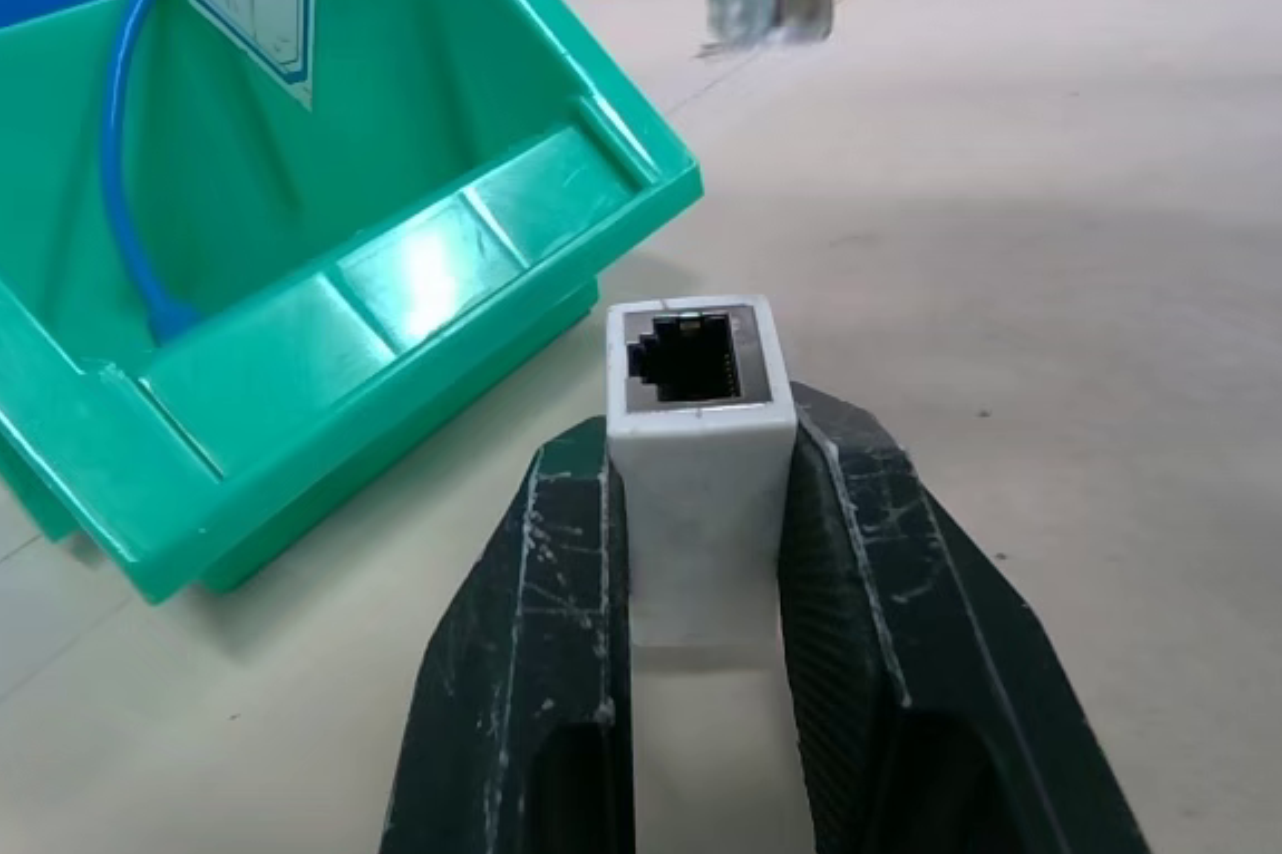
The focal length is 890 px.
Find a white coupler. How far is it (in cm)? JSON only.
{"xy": [698, 482], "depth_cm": 8.6}
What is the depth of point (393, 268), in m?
0.146
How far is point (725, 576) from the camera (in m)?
0.094
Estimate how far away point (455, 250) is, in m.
0.151
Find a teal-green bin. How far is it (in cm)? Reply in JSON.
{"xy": [384, 308], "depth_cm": 14.2}
